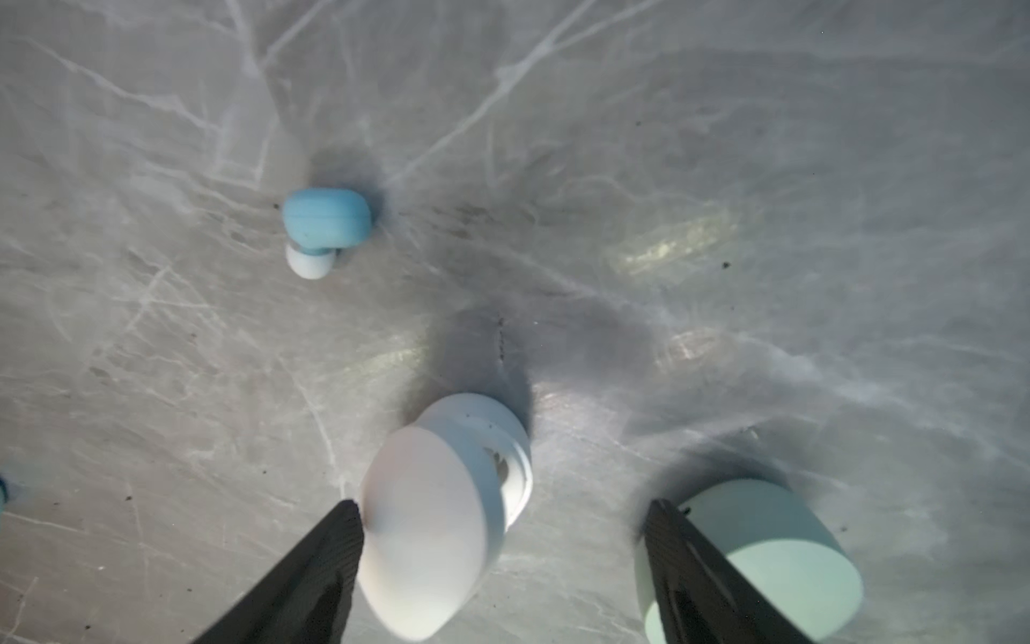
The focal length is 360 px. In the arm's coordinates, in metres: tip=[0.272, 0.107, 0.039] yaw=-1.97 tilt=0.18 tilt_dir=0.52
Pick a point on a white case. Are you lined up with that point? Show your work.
White case: at (441, 519)
Spot straight below the gripper: (499, 517)
Error right in the image ≈ -0.014 m
Error up in the image ≈ 0.003 m
Image right, in the arm's axes = (cos(yaw), sin(yaw)) = (cos(-1.97), sin(-1.97)) = (-0.389, -0.921)
Image up, in the arm's axes = (-sin(yaw), cos(yaw)) = (0.921, -0.389)
Move = error right · image right + error up · image up = -0.014 · (-0.389, -0.921) + 0.003 · (0.921, -0.389) = (0.008, 0.012) m
New position = tip + move = (0.272, 0.107) + (0.008, 0.012) = (0.280, 0.119) m
Distance to move = √(0.008² + 0.012²) = 0.014 m
Lined up (within 0.02 m)? 0.014 < 0.02, so yes
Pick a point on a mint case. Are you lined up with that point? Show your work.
Mint case: at (781, 562)
Spot straight below the gripper: (499, 517)
Error right in the image ≈ 0.073 m
Error up in the image ≈ -0.008 m
Image right, in the arm's axes = (cos(yaw), sin(yaw)) = (cos(-1.97), sin(-1.97)) = (-0.389, -0.921)
Image up, in the arm's axes = (-sin(yaw), cos(yaw)) = (0.921, -0.389)
Move = error right · image right + error up · image up = 0.073 · (-0.389, -0.921) + (-0.008) · (0.921, -0.389) = (-0.036, -0.064) m
New position = tip + move = (0.272, 0.107) + (-0.036, -0.064) = (0.236, 0.043) m
Distance to move = √((-0.036)² + (-0.064)²) = 0.073 m
Lined up (within 0.02 m)? 0.073 ≥ 0.02, so no
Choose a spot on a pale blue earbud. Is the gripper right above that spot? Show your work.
Pale blue earbud: at (325, 224)
Spot straight below the gripper: (499, 517)
Error right in the image ≈ -0.044 m
Error up in the image ≈ 0.068 m
Image right, in the arm's axes = (cos(yaw), sin(yaw)) = (cos(-1.97), sin(-1.97)) = (-0.389, -0.921)
Image up, in the arm's axes = (-sin(yaw), cos(yaw)) = (0.921, -0.389)
Move = error right · image right + error up · image up = -0.044 · (-0.389, -0.921) + 0.068 · (0.921, -0.389) = (0.080, 0.014) m
New position = tip + move = (0.272, 0.107) + (0.080, 0.014) = (0.352, 0.121) m
Distance to move = √(0.080² + 0.014²) = 0.081 m
Lined up (within 0.02 m)? 0.081 ≥ 0.02, so no
